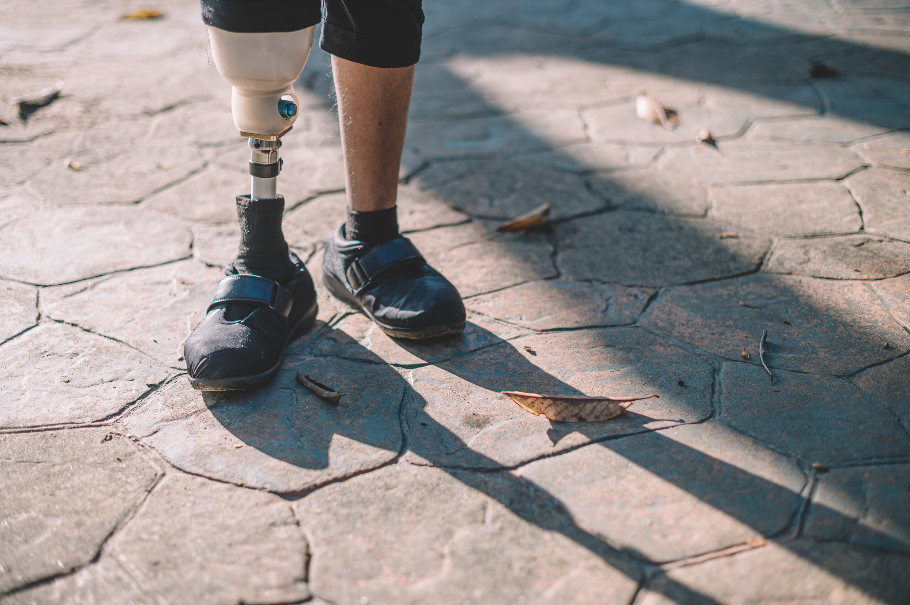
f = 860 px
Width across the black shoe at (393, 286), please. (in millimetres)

104 mm.

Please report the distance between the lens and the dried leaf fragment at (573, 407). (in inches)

34.8 in.

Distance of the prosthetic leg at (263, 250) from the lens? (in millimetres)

989 mm.

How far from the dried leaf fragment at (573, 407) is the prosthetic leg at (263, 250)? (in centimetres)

39.5 cm.

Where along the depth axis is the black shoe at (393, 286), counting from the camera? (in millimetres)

1035 mm.

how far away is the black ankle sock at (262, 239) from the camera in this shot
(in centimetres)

98.3 cm.

